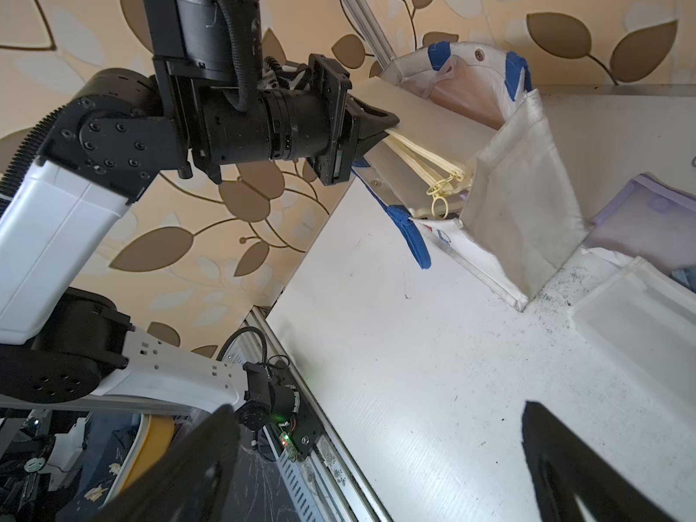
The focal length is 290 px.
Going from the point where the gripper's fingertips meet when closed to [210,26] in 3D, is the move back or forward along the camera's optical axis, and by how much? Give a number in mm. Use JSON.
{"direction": "forward", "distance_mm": 105}

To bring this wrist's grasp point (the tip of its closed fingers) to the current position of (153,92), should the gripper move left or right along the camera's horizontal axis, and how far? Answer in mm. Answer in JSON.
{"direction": "left", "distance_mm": 157}

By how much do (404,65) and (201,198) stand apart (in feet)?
1.709

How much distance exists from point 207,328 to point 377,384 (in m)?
0.549

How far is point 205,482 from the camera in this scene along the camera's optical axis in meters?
0.087

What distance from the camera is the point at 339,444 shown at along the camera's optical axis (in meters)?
0.529

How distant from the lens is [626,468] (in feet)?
0.942

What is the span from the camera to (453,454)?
15.72 inches

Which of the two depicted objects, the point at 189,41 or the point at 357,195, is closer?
the point at 189,41

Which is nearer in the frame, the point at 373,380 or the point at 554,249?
the point at 554,249

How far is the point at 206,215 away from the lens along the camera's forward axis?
72.9 cm

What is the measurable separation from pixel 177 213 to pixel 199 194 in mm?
60

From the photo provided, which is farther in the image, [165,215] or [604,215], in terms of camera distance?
[165,215]

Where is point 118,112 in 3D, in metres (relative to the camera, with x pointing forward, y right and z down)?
(0.218, -0.159, -0.097)

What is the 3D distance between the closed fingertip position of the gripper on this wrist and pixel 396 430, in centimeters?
42.8

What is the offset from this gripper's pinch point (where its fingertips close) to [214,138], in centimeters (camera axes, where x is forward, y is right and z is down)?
(15.5, -11.8, -14.4)

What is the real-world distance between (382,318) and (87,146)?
463 mm

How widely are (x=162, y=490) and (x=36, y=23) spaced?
73.7cm

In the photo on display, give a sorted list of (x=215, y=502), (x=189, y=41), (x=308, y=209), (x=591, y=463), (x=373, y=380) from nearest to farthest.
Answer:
(x=591, y=463) → (x=215, y=502) → (x=189, y=41) → (x=373, y=380) → (x=308, y=209)

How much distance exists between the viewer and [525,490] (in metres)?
0.336

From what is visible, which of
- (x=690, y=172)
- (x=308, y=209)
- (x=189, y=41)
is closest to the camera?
(x=189, y=41)

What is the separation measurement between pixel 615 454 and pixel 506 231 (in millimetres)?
255

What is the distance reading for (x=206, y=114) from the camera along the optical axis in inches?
9.45

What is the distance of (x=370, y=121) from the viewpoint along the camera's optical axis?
309 millimetres

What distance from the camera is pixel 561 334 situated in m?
0.365

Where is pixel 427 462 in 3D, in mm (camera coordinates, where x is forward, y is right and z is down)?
(418, 117, 271)

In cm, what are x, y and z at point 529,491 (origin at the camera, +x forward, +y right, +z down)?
(33.3, 21.6, 25.6)
